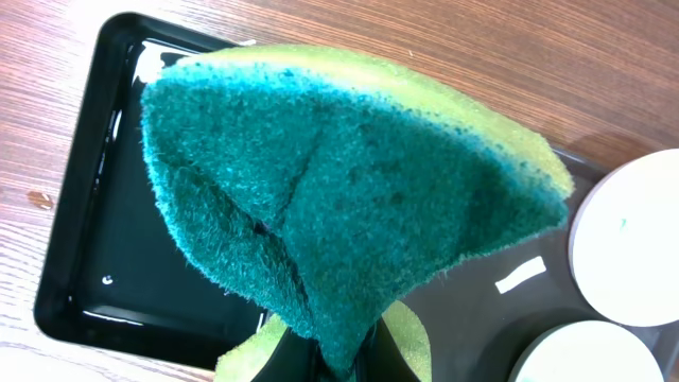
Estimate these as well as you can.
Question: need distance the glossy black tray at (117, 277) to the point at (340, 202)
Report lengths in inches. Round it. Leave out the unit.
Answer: 13

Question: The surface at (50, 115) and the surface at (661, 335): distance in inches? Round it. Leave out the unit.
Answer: 26

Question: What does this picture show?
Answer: A dark gripper holds a teal and yellow-green cloth above a wet black tray on a wood-grain surface, with white round objects at the right.

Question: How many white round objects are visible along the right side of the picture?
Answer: Two

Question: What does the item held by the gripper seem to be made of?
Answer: It seems to be made of soft, fuzzy fabric.

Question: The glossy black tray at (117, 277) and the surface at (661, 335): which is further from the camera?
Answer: surface at (661, 335)

